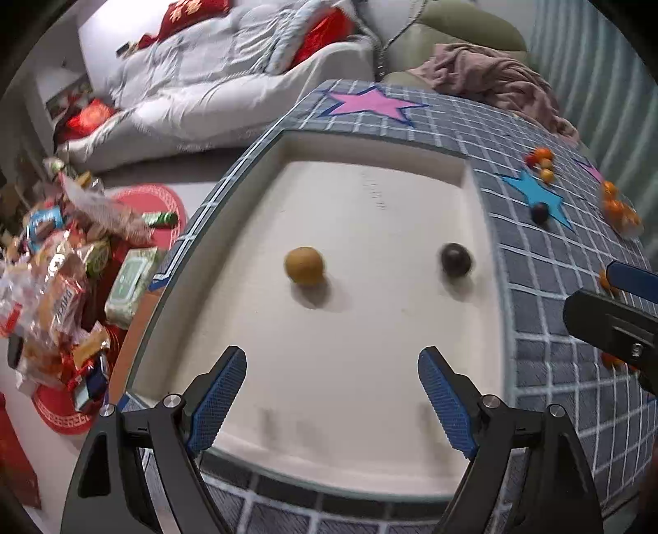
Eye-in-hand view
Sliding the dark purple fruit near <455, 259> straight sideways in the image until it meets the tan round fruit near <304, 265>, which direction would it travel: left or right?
left
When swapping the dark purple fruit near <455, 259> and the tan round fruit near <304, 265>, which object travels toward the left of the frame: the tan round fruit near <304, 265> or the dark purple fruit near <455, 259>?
the dark purple fruit
